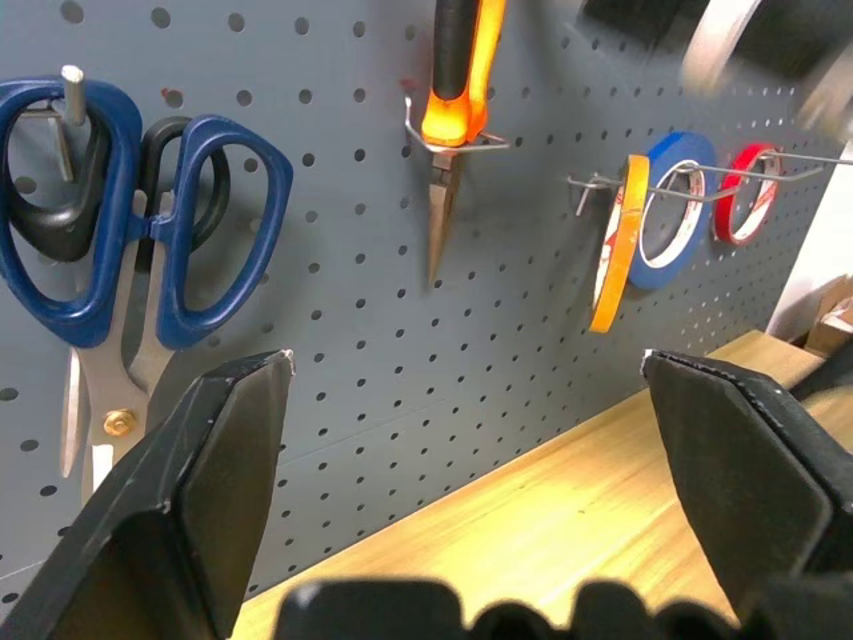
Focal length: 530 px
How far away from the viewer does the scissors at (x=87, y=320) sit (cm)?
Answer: 15.6cm
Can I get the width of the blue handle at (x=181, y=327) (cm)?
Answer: 3.8cm
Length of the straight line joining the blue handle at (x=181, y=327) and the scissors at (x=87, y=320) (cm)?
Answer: 2.7cm
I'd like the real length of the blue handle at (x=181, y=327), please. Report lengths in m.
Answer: 0.076m
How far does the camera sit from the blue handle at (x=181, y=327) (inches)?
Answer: 6.8in
